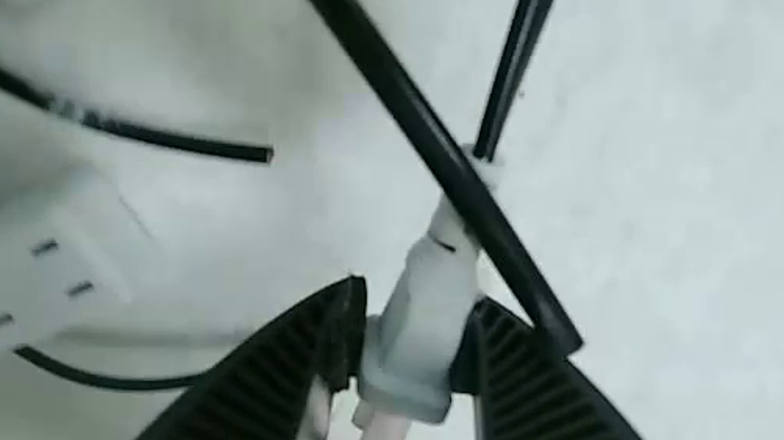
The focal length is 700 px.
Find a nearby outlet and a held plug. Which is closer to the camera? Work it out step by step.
Nearby outlet: at (28, 256), depth ≈ 15.5 cm
Held plug: at (427, 283), depth ≈ 11.7 cm
Comparison: 11.7 < 15.5
Closer: held plug
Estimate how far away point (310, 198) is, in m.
0.16
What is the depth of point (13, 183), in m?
0.16
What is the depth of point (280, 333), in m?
0.11
